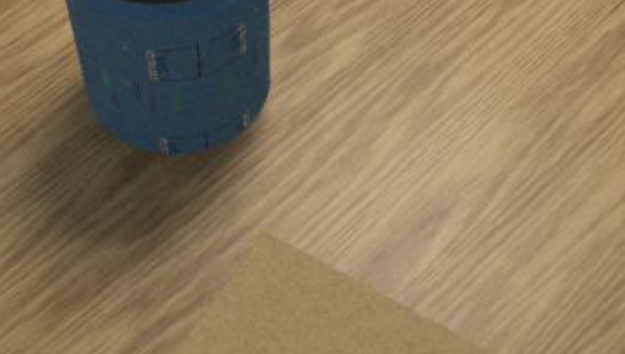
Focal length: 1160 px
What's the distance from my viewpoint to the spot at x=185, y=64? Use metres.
0.402 m.
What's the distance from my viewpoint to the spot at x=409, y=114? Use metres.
0.466 m.
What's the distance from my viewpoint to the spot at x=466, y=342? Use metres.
0.376 m.
